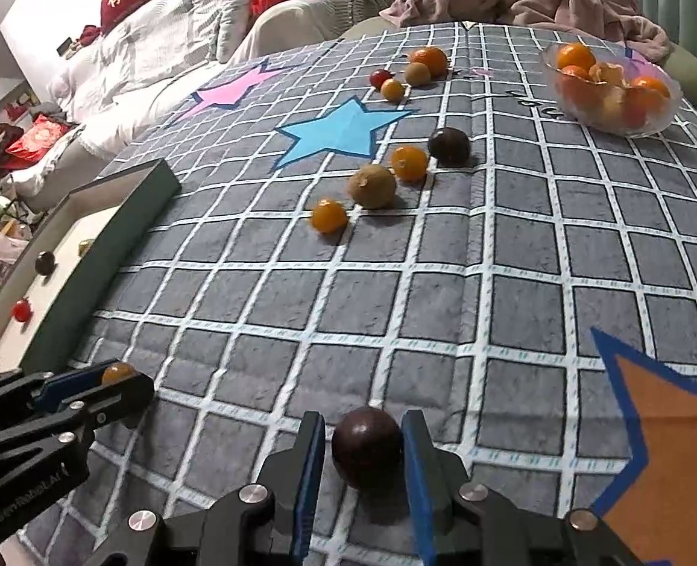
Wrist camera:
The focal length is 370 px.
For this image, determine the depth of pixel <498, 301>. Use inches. About 6.0 in.
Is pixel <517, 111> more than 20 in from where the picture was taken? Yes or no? No.
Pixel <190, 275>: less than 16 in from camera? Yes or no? Yes.
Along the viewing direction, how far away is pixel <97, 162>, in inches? About 56.6 in.
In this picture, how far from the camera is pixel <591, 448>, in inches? About 4.0 in.
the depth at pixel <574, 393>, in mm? About 117 mm.
